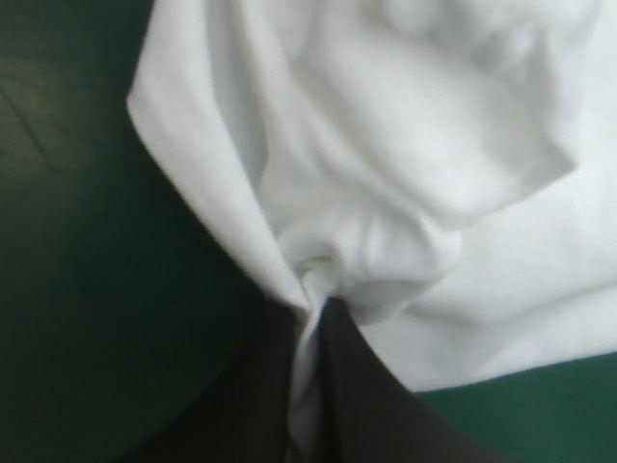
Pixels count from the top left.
<question>Tell me the distance from the viewpoint to the spot at column 589, row 389.
A) 5.2 inches B) 2.6 inches</question>
<answer>A)</answer>
<question>what is distance of the cloth at column 405, row 183 to the camera
A) 1.2 inches B) 1.8 inches C) 4.0 inches D) 2.7 inches</question>
<answer>C)</answer>
<question>Work out how far the spot at column 14, row 17 is from the camera's viewpoint.
A) 3.5 inches B) 5.8 inches C) 9.6 inches D) 15.9 inches</question>
<answer>A)</answer>
<question>The spot at column 450, row 104 — depth?
A) 0.4 inches B) 4.0 inches C) 0.9 inches D) 1.9 inches</question>
<answer>B)</answer>
<question>The cloth at column 405, row 183 and the spot at column 51, row 416: distance?
A) 6.8 inches B) 4.0 inches</question>
<answer>B)</answer>
<question>Does the spot at column 245, row 134 fall at a range of less than 9 inches from the camera?
A) Yes B) No</question>
<answer>A)</answer>
<question>The spot at column 443, row 205 from the spot at column 450, row 104, distance?
A) 0.9 inches B) 1.3 inches</question>
<answer>A)</answer>
<question>Depth of the spot at column 51, row 416 from the viewer?
A) 4.7 inches B) 2.3 inches</question>
<answer>A)</answer>
